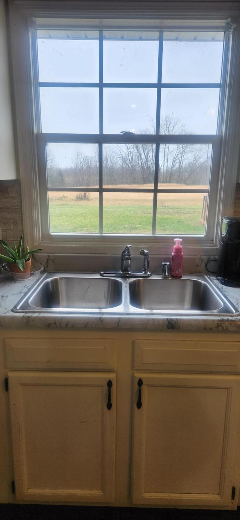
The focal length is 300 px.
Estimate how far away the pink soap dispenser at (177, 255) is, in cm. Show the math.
Endpoints: (178, 238), (176, 277)
True size: about 21.1 cm
Apparent size = sqrt((178 - 176)^2 + (277 - 238)^2) = 39 px
Distance from the camera = focal length * true size / apparent size = 300 * 21.1 / 39 = 162.3 cm
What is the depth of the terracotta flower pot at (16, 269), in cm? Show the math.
Endpoints: (7, 265), (31, 265)
True size: about 12.3 cm
Apparent size = 31 - 7 = 24 px
Distance from the camera = focal length * true size / apparent size = 300 * 12.3 / 24 = 153.8 cm
